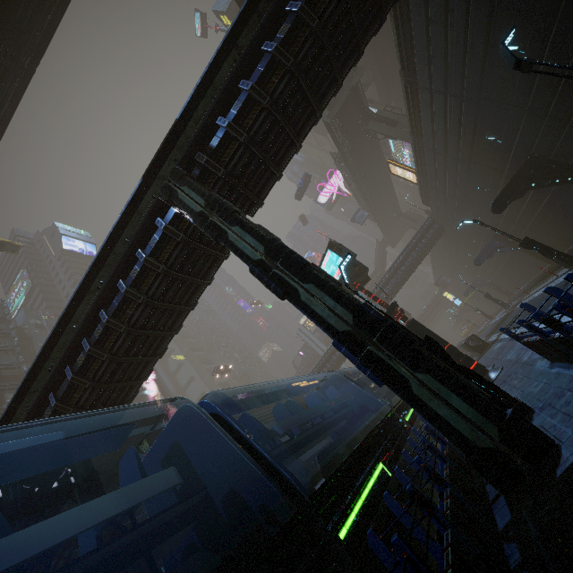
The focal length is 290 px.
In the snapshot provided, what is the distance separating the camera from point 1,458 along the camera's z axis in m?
3.53

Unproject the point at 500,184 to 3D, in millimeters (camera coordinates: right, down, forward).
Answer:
(15780, -7509, 21172)

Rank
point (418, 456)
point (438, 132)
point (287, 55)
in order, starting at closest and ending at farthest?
point (418, 456)
point (287, 55)
point (438, 132)

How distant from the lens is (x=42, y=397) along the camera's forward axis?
11.2 meters

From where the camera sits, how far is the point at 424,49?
14.7 m

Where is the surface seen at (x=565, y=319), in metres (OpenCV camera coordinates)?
(8.72, 1.02, 8.96)

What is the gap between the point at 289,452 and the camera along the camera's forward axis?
22.4 feet

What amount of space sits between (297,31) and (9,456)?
1206 cm

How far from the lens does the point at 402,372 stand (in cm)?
545

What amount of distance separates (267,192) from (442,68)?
1206 centimetres

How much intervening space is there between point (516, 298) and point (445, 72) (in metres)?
25.9

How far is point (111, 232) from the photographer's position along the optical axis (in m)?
10.1

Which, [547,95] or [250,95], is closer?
[250,95]

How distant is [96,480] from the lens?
1291 cm

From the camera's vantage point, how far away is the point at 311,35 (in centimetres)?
905

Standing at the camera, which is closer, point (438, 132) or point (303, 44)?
point (303, 44)

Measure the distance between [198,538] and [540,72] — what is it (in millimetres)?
13020

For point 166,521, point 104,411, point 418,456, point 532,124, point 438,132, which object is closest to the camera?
point 166,521

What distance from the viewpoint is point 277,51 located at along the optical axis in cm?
886

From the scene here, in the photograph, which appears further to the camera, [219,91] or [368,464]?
[219,91]

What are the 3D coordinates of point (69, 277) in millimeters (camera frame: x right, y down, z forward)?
(-51531, -2019, 68000)

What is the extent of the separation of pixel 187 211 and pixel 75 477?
549 inches

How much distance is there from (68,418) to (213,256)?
853cm
